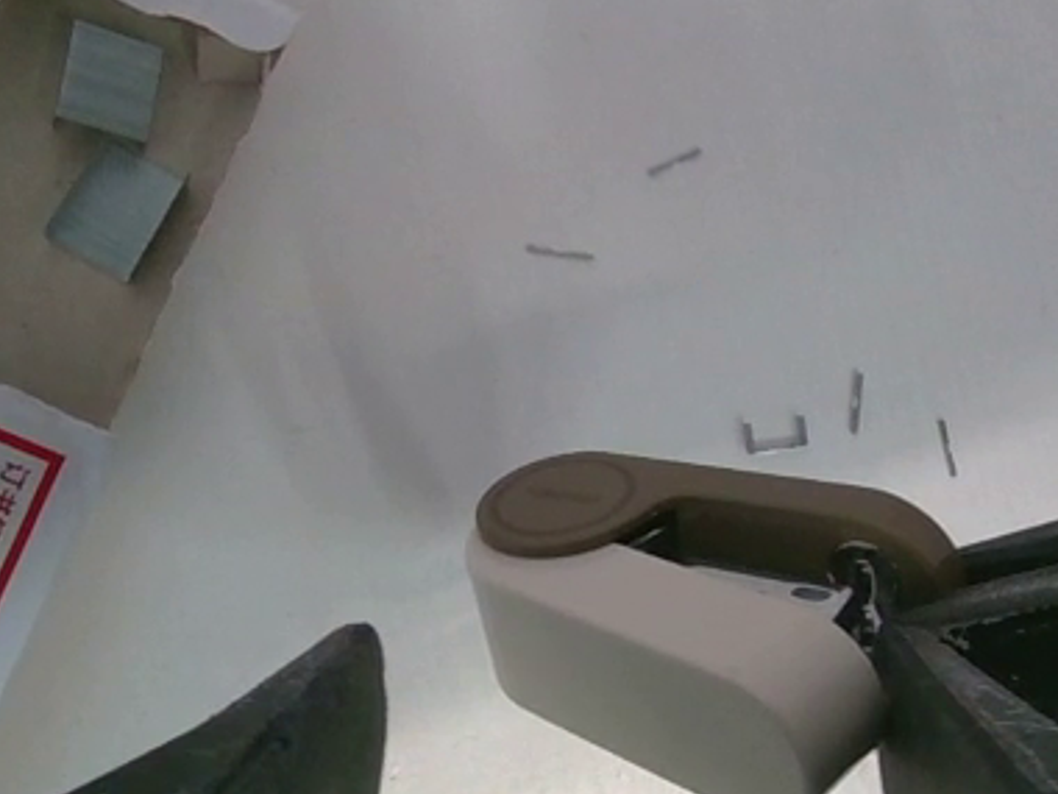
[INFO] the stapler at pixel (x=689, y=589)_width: 4.1 cm
